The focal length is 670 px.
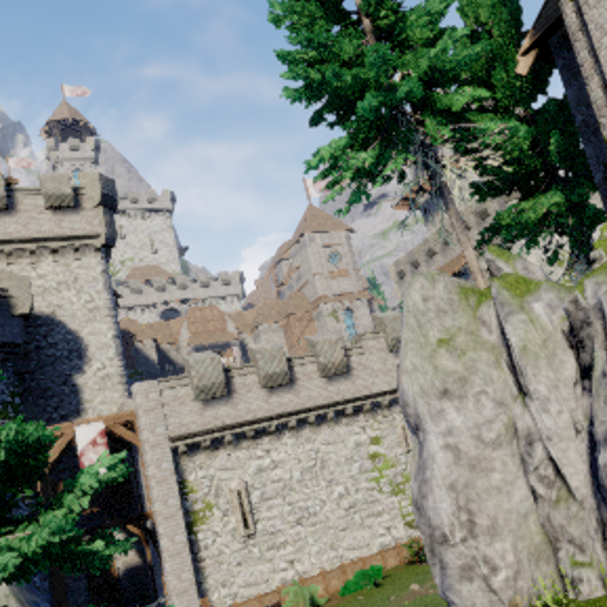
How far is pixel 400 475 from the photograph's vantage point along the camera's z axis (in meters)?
33.5

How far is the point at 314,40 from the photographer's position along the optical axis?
1535 cm

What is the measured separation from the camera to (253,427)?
3149cm

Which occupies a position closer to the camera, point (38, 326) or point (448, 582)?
point (448, 582)

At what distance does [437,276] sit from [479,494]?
5265 millimetres

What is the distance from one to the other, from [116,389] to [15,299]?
6474mm

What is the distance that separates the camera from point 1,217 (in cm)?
3704

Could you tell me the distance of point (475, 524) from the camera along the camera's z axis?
9805 mm

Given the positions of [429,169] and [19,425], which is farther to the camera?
[429,169]

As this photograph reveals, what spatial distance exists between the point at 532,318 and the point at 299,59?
8.69 m

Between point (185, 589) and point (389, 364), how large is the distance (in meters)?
13.8

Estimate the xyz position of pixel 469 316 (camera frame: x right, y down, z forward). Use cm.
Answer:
(329, 25, 1278)

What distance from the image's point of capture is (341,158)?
1524 cm

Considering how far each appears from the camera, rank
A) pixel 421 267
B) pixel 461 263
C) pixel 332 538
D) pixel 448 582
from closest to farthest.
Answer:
1. pixel 448 582
2. pixel 332 538
3. pixel 461 263
4. pixel 421 267

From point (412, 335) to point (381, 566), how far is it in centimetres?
2075

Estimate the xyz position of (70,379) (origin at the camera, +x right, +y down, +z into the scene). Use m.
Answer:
(-11.12, 3.75, 36.06)

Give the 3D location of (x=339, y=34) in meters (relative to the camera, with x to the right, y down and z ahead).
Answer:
(0.94, -6.34, 15.94)

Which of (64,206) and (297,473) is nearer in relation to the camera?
(297,473)

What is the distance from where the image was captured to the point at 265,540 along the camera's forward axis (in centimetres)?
3057

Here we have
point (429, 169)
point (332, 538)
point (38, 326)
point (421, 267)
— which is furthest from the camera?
point (421, 267)

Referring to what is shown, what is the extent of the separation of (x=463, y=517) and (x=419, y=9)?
38.5 feet

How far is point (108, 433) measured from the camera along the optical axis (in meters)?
33.1

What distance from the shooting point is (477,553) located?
31.4ft
